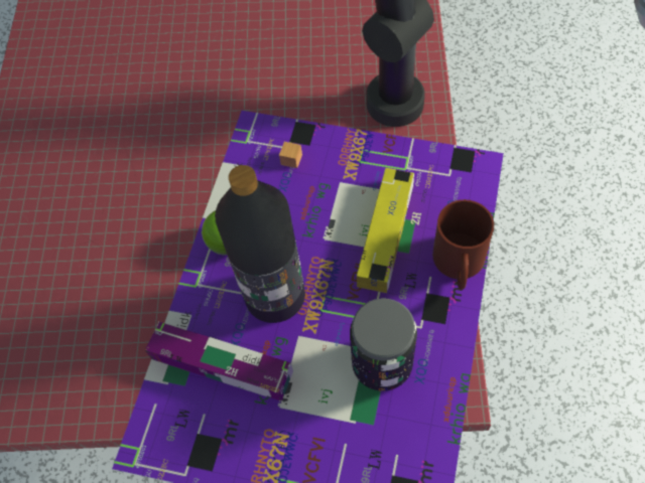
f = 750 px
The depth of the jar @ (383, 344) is 912 mm.
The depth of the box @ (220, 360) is 1015 mm.
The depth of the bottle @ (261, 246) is 876 mm.
